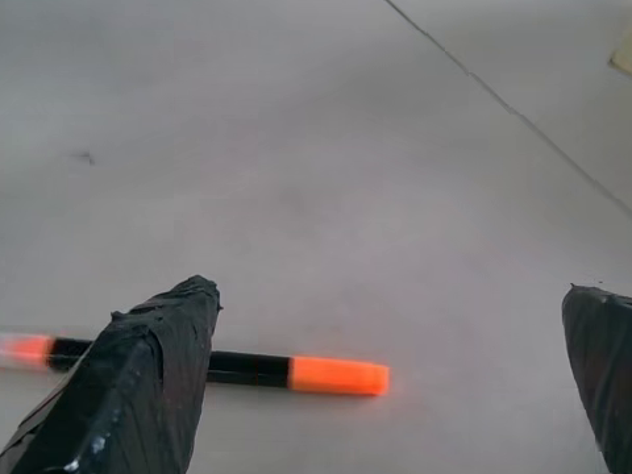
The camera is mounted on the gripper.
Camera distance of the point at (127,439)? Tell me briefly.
6.2 centimetres.
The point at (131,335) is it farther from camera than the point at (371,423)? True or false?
false
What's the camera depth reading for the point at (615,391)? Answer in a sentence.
It's about 7.8 centimetres away.
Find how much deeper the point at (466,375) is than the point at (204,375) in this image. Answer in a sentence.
That's about 8.8 centimetres.
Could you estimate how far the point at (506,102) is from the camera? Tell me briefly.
28.5 centimetres, roughly.
